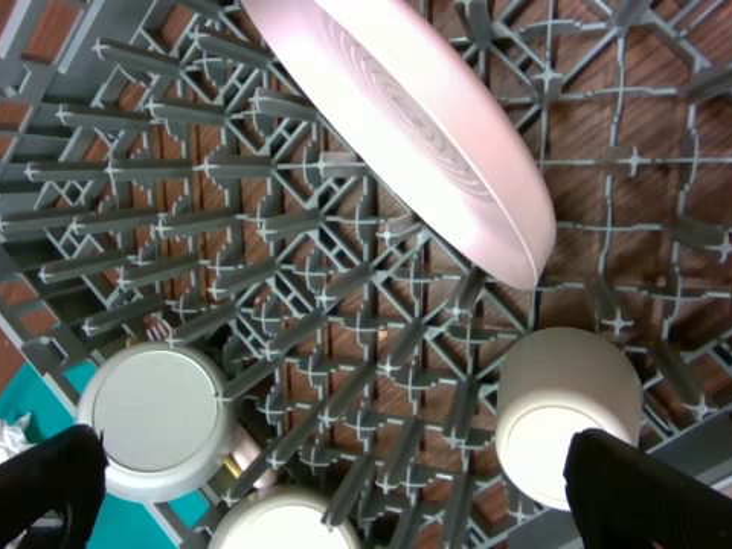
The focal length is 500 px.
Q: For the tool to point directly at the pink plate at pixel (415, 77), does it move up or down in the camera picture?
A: Up
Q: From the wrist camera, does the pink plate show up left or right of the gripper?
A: Right
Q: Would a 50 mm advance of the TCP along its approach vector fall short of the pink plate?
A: Yep
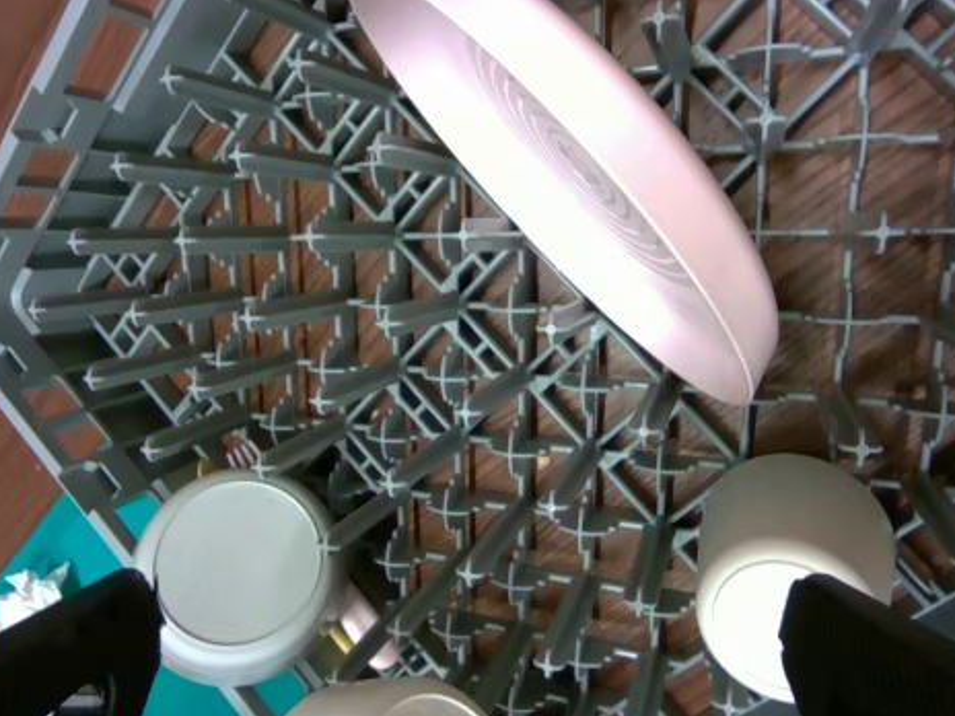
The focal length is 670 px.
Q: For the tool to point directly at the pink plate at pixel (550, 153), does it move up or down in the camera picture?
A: Up
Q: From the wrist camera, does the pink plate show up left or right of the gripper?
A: Right
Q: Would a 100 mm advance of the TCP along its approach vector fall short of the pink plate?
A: Yep
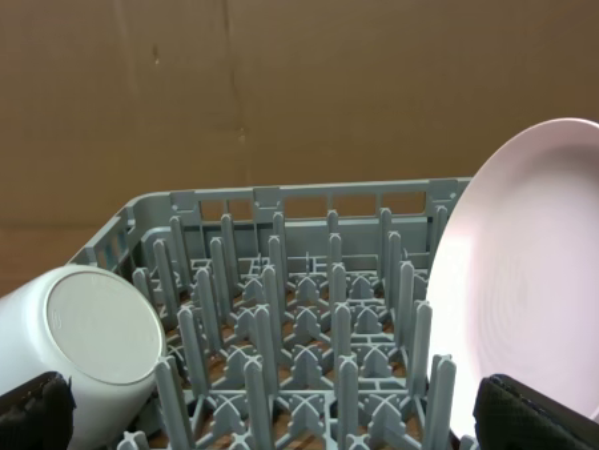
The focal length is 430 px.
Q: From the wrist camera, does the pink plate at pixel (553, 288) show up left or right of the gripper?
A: Right
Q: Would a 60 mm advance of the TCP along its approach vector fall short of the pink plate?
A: Yep
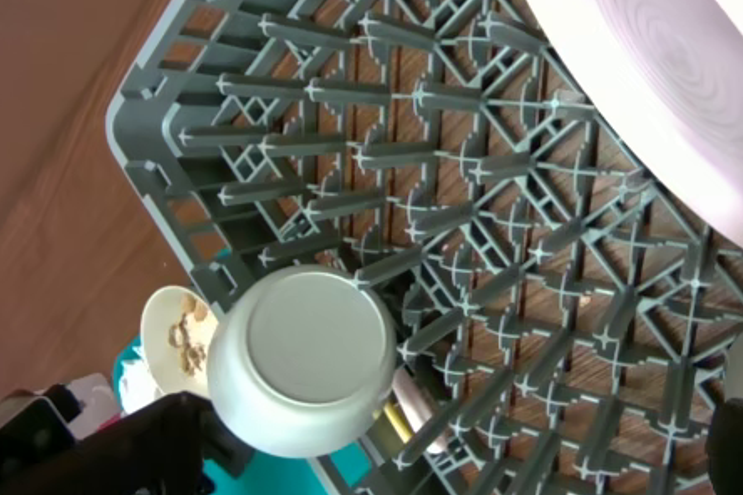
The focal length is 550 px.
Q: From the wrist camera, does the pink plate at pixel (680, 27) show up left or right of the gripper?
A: Right
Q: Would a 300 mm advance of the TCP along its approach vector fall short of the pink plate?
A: Nope
